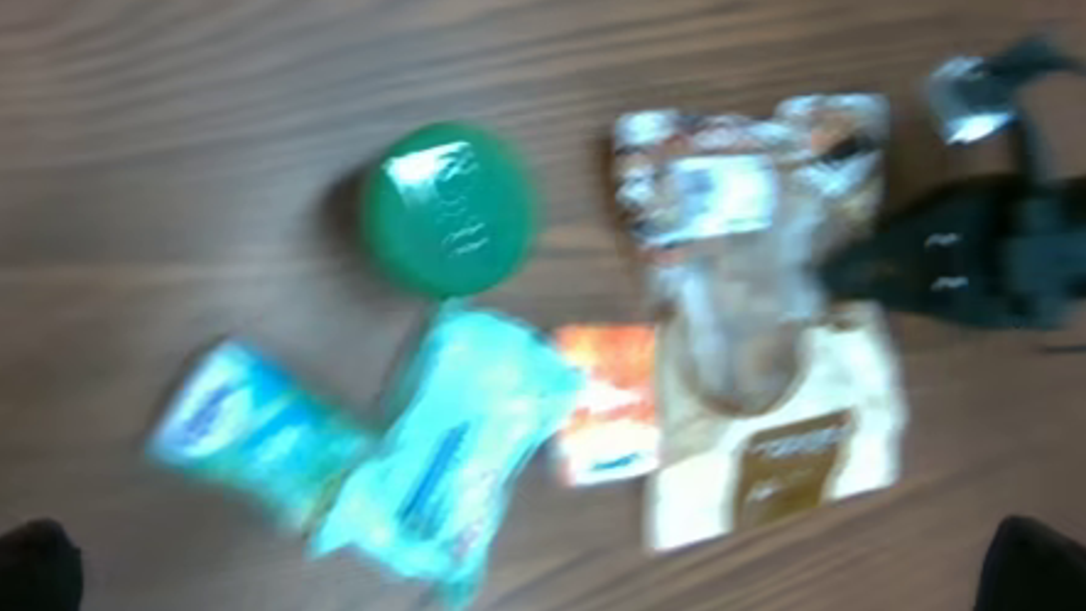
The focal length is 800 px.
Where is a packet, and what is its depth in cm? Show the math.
Location: (484, 393)
Opposite edges: (390, 572), (516, 326)
Size in the image = sqrt((516 - 390)^2 + (572 - 326)^2) = 276 px
Physical size ≈ 12.3 cm
Depth = focal length * physical size / size in the image = 800 * 12.3 / 276 = 35.7 cm
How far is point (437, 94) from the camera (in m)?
0.381
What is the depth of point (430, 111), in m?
0.379
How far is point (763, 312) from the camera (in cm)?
40.9
